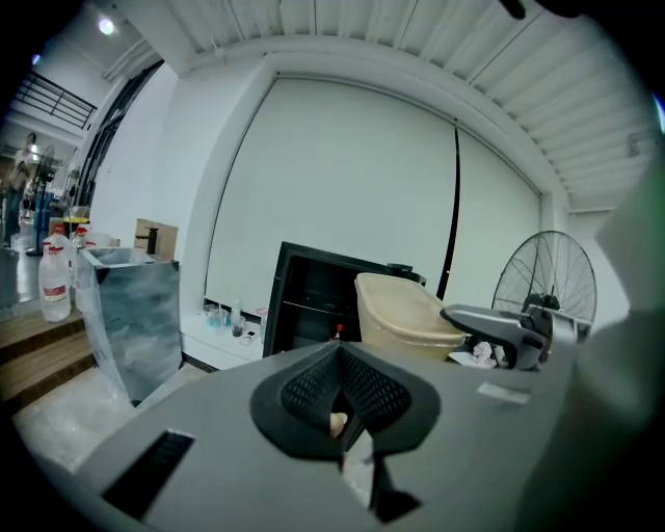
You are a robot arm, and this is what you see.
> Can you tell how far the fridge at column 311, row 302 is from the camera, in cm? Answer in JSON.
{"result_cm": 51.9}
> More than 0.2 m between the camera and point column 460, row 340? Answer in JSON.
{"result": false}
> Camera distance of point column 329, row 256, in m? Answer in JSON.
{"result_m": 0.451}
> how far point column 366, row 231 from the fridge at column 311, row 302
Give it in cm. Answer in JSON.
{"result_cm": 67.4}
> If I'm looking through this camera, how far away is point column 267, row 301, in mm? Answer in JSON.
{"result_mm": 1006}
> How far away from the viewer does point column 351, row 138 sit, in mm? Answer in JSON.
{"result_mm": 963}
